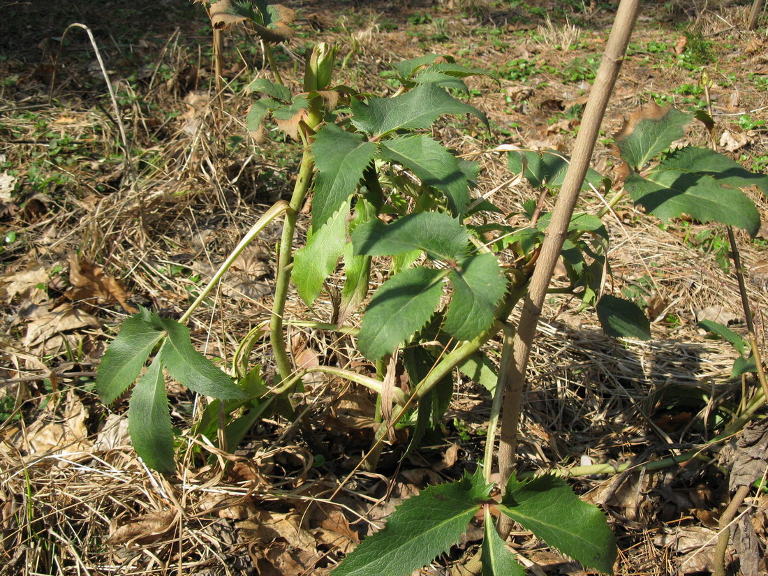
[request] What depth would a depth sensor at the camera report for the small green leaflet at (408, 109)?
[reply] Close to 0.565 meters.
[request] How long is the small green leaflet at (408, 109), measured along its longest visible side?
[reply] About 0.090 meters, I think.
[request] Let me know the length of the green serrated leaf at (692, 199).
[reply] Best guess, 0.093 meters.
[request] In this picture, how far from the camera is the green plant stem at (285, 262)?
[reply] It's about 0.640 meters away.
